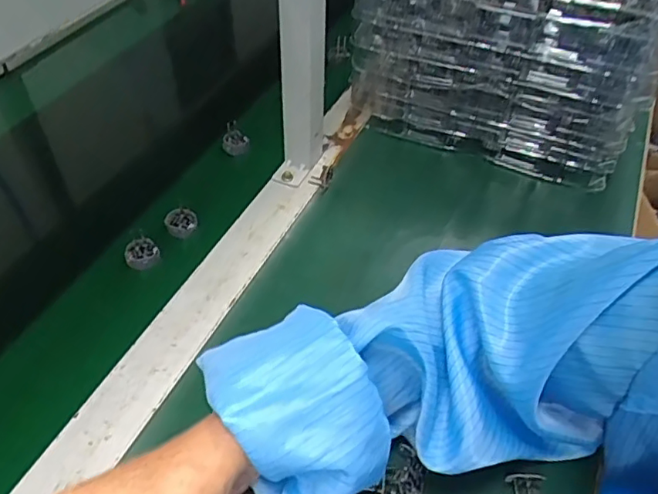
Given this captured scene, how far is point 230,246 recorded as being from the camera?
1.734ft

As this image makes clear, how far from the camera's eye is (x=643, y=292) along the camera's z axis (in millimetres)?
282

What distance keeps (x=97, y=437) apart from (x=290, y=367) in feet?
0.60

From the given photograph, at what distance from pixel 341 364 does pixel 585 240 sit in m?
0.18

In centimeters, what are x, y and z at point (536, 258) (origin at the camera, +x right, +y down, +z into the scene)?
(13.3, 0.8, 36.8)

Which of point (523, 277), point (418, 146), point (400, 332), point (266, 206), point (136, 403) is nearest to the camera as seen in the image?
point (400, 332)

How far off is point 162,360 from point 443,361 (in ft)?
0.70

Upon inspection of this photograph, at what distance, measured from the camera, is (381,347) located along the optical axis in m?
0.35

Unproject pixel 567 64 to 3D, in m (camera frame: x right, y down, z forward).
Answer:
(0.212, -0.162, 0.512)

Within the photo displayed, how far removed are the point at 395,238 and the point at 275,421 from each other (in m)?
0.28

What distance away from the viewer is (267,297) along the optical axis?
48.8 centimetres

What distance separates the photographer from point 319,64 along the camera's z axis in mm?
521

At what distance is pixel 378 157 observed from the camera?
2.076ft

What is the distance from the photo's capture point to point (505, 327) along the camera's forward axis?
35.2cm

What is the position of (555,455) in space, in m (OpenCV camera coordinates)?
(0.154, 0.142, 0.392)

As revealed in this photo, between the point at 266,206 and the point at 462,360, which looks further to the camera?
the point at 266,206

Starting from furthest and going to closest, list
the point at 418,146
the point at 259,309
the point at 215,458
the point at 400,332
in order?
the point at 418,146
the point at 259,309
the point at 400,332
the point at 215,458

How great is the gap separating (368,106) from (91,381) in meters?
0.47

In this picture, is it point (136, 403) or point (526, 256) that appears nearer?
point (526, 256)

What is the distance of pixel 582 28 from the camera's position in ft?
1.63

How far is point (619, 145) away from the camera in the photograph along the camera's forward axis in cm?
55.1

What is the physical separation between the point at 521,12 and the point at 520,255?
25.6 cm

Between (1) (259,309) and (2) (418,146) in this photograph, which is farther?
(2) (418,146)
